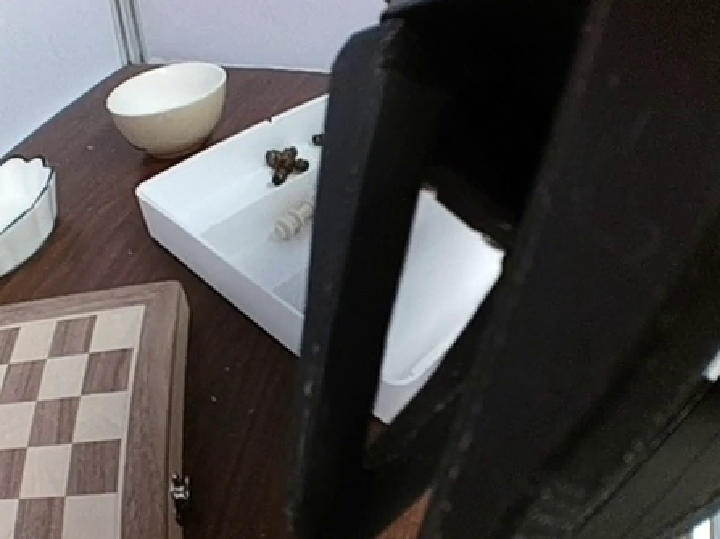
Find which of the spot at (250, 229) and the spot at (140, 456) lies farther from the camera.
The spot at (250, 229) sits farther back.
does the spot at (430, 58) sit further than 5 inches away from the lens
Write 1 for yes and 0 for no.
0
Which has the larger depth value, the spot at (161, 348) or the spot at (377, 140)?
My answer is the spot at (161, 348).
